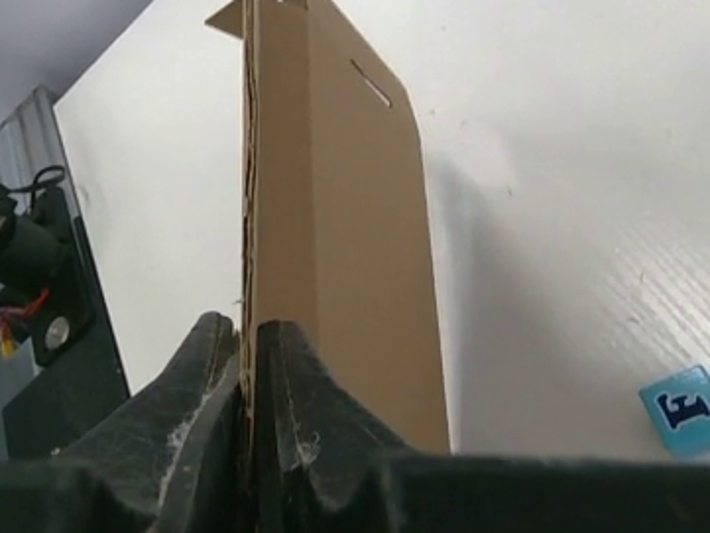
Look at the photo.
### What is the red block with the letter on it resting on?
The block with the letter is blue, not red, and it rests on a white surface.

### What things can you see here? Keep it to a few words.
Cardboard, dark gripper fingers, lettered blue block, white surface, some machinery

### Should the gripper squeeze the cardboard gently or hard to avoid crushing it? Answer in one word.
Gently

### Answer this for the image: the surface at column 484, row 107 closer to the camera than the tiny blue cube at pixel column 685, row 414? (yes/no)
no

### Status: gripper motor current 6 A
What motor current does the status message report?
The status message reports a gripper motor current of 6 A.

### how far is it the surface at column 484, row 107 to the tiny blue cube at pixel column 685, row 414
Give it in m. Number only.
0.230

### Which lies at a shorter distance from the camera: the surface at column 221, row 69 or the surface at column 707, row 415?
surface at column 707, row 415

